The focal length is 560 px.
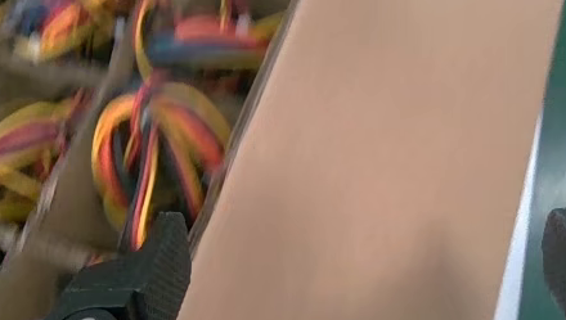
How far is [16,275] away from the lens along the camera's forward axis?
25.2 centimetres

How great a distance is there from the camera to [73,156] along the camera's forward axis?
269mm

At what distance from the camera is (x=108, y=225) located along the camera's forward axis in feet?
0.951

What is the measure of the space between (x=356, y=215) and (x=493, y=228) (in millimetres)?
60

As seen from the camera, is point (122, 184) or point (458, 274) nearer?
point (458, 274)

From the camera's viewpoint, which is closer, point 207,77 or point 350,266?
point 350,266

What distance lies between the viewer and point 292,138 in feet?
0.783

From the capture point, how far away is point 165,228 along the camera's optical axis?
5.69 inches

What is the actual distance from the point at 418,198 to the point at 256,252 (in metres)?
0.072

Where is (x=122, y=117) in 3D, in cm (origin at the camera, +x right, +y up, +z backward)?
(-6.9, 1.8, -25.0)

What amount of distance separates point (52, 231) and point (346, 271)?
0.453 feet

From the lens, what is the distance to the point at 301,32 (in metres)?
0.254

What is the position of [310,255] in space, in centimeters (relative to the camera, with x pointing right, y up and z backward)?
(1.1, -3.8, -22.2)

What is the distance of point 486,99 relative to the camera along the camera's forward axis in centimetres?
25.5

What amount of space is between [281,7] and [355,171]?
0.127m

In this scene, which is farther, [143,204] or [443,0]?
[443,0]

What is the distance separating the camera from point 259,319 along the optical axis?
21.2 centimetres
